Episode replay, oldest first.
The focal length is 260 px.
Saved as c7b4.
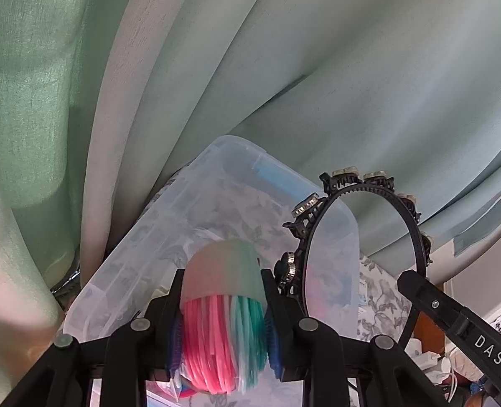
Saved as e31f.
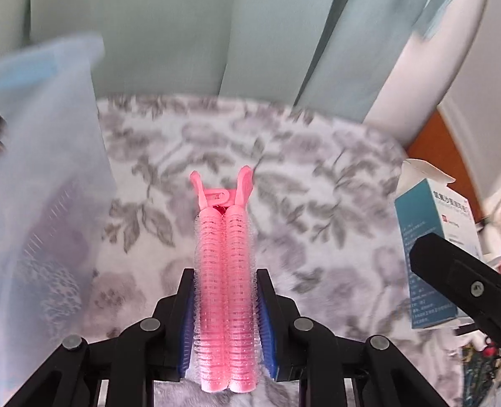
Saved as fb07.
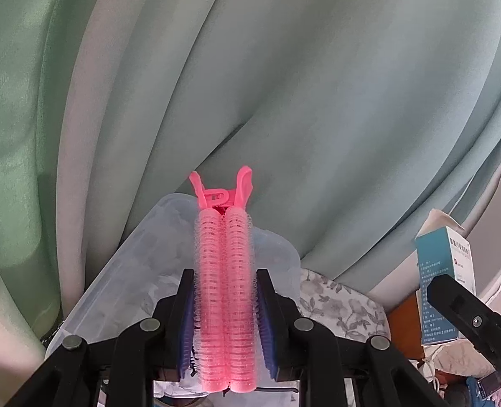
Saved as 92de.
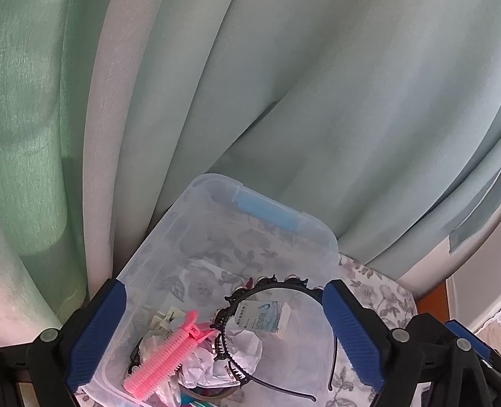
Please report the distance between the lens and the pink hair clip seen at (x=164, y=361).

Roughly 185 mm.

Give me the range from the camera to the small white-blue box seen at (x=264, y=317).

Roughly 299 mm.

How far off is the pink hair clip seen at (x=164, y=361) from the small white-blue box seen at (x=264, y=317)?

Roughly 146 mm.

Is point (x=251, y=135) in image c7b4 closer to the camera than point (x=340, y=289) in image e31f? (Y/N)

N.

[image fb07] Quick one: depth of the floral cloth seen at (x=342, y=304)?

Roughly 551 mm.

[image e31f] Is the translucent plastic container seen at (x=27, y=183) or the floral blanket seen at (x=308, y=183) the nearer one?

The translucent plastic container.

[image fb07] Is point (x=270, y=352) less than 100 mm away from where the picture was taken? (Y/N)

Y.

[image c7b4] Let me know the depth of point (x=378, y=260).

Roughly 551 mm.

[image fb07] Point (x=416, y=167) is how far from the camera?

Roughly 361 mm.

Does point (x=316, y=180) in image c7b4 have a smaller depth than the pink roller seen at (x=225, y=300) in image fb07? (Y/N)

N.

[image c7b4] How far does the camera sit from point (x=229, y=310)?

Roughly 84 mm.

